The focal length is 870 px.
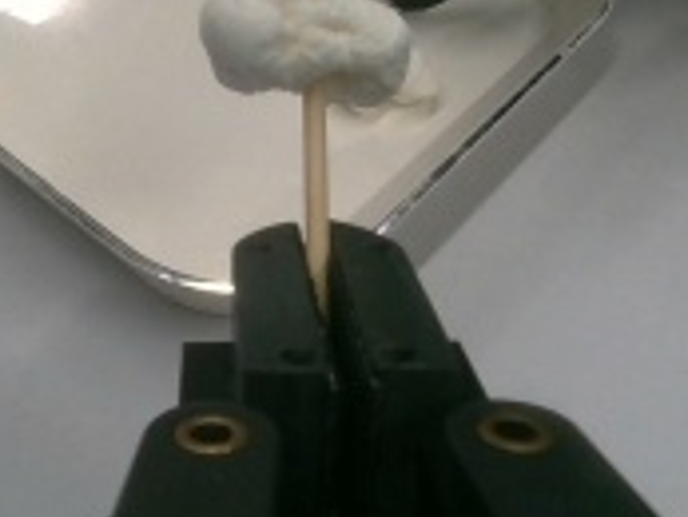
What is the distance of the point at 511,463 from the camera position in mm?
67

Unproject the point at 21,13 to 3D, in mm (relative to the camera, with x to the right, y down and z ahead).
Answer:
(-80, -61, 204)

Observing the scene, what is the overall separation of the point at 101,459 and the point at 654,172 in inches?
5.41

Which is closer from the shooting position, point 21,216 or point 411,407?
point 411,407

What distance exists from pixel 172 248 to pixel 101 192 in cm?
2.1

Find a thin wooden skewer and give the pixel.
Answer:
[316,165]

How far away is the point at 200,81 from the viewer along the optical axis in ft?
0.651

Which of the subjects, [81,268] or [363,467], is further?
[81,268]

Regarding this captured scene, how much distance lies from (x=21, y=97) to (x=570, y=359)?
12.8cm

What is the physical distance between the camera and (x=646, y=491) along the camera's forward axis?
15.7 cm

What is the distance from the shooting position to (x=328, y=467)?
0.078 meters

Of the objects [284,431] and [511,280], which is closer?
[284,431]

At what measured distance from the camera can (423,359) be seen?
0.251 ft

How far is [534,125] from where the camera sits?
20.9 centimetres

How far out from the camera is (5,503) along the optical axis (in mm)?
134

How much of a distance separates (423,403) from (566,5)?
0.175m

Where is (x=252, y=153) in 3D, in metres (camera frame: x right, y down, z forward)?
(-0.020, -0.023, 0.188)

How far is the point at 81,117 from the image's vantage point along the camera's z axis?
0.610ft
